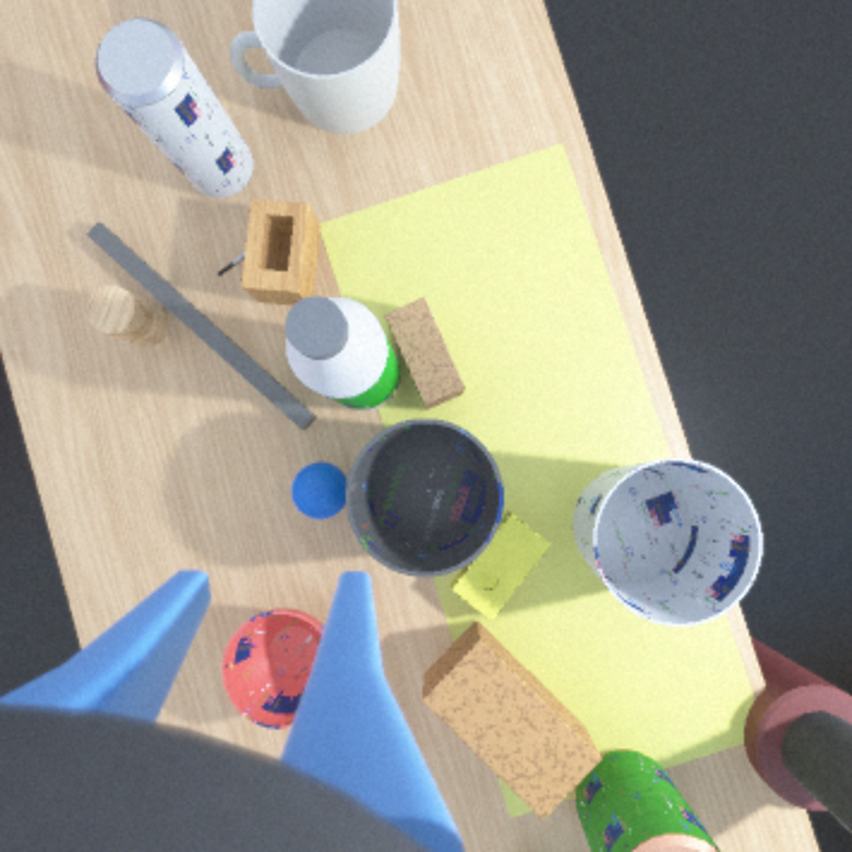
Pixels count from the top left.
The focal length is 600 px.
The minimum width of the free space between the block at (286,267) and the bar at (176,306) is 3.7 cm.
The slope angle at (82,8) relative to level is 0 deg.
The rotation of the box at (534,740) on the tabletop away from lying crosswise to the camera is 44 deg.
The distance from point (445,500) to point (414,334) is 12.8 cm.
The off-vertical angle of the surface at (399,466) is 90 deg.
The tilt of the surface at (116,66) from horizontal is 0 deg.
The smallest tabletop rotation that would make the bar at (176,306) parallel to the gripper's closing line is 41 deg.
